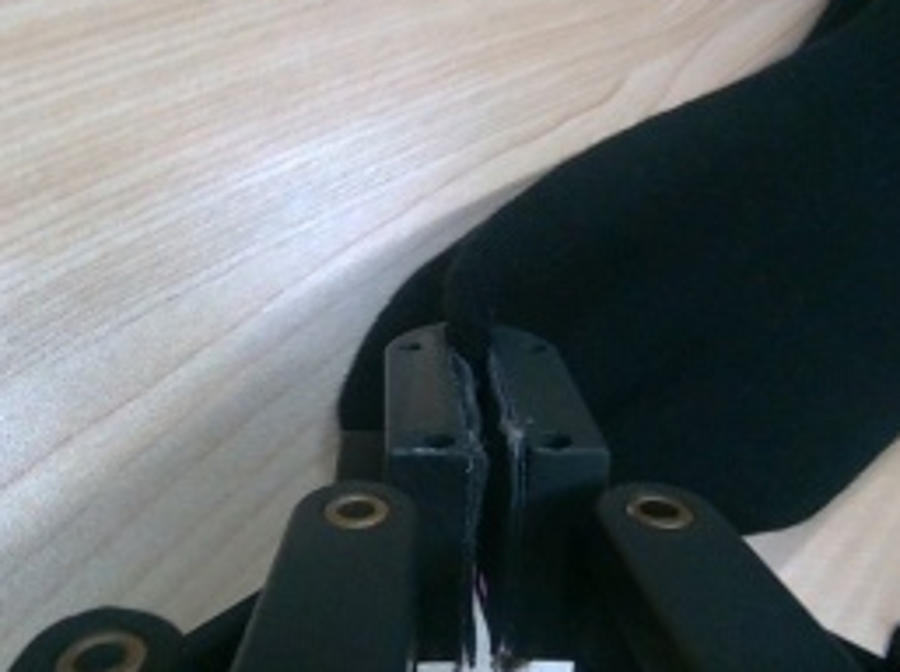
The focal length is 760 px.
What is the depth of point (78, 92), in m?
0.148
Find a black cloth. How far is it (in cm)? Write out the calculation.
Location: (772, 264)
Endpoints: (665, 118), (899, 432)
Size in pixels = √((899 - 665)² + (432 - 118)²) = 392 px
Physical size ≈ 8.9 cm
Depth = focal length × physical size / size in pixels = 760 × 8.9 / 392 = 17.3 cm
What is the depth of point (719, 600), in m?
0.062
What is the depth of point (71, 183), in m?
0.140
